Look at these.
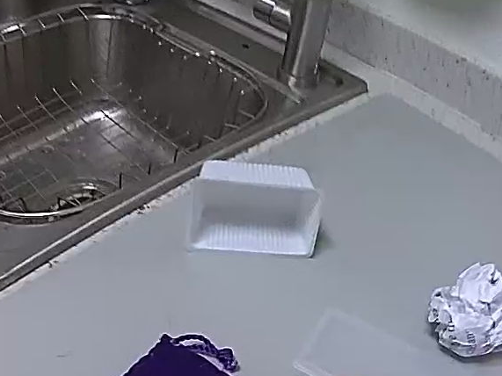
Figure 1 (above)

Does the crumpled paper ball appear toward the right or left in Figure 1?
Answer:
right
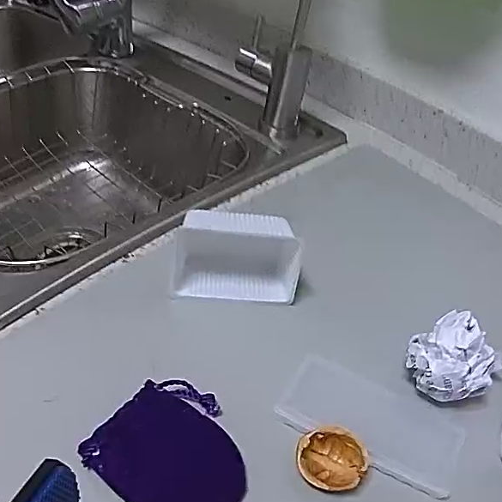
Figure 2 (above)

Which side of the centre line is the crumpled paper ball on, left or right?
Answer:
right
